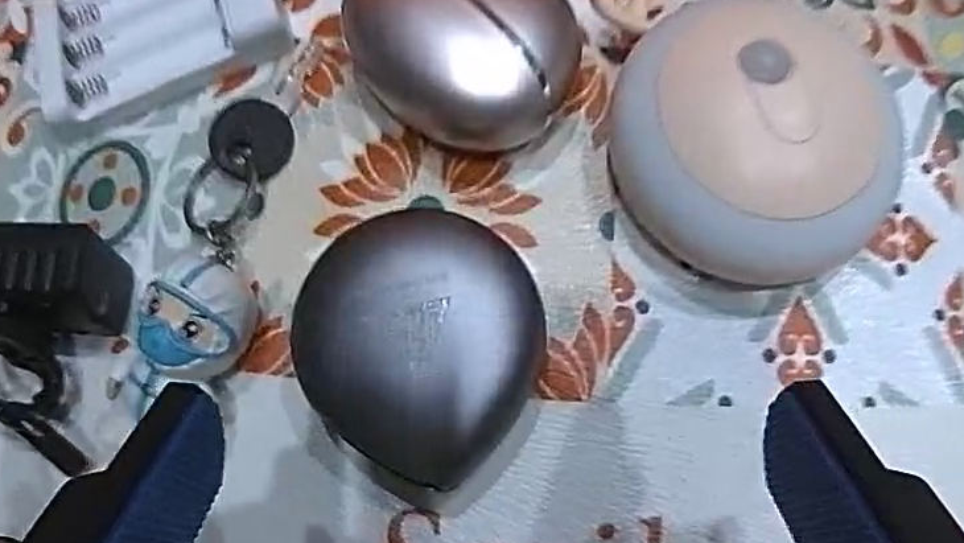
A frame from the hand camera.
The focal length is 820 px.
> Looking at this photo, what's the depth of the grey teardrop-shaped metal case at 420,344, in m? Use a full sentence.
The grey teardrop-shaped metal case at 420,344 lies at roughly 0.163 metres from the camera.
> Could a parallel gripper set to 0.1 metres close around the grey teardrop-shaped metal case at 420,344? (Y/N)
Y.
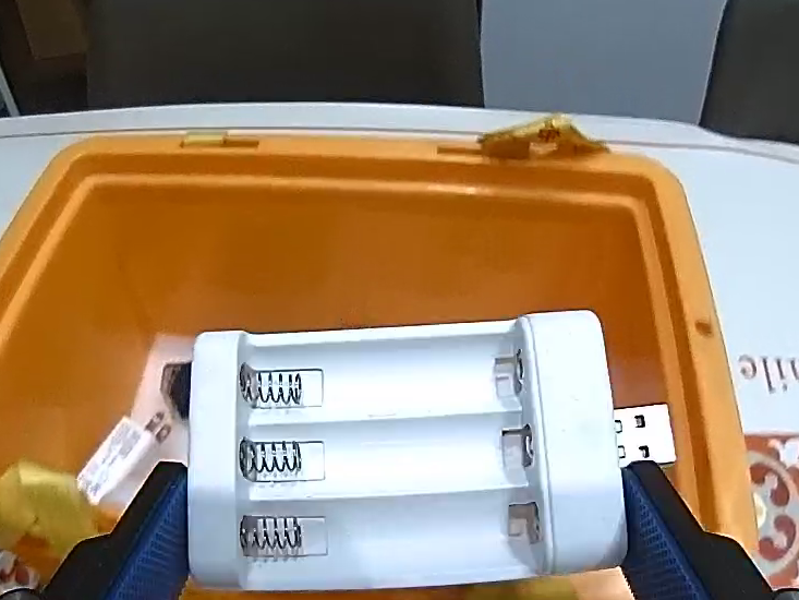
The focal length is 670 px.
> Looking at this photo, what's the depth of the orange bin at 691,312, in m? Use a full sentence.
The orange bin at 691,312 lies at roughly 0.229 metres from the camera.
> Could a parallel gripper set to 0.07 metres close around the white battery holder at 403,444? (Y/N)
Y.
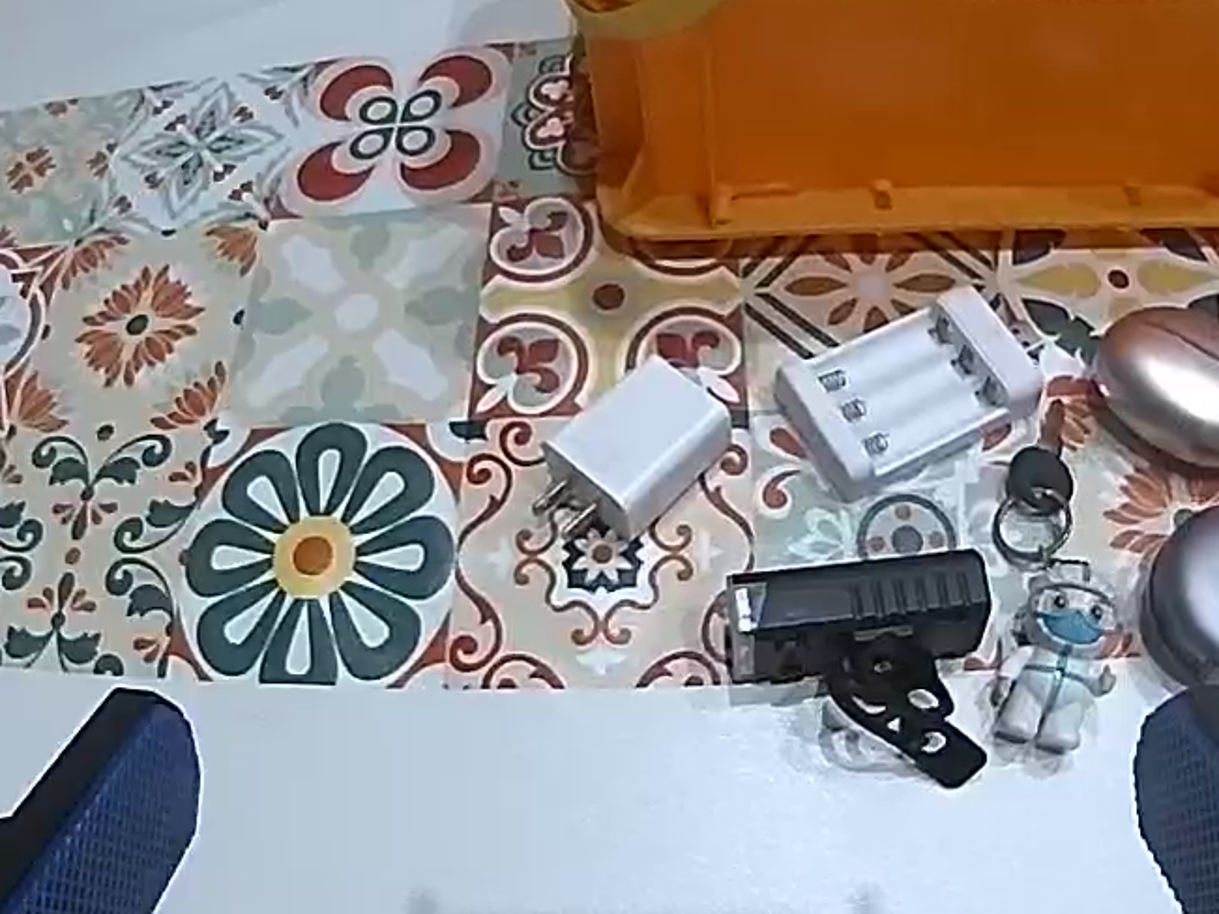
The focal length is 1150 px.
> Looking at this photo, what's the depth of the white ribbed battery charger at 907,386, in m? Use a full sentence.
The white ribbed battery charger at 907,386 lies at roughly 0.367 metres from the camera.
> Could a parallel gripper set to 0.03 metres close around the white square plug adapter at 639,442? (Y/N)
N.
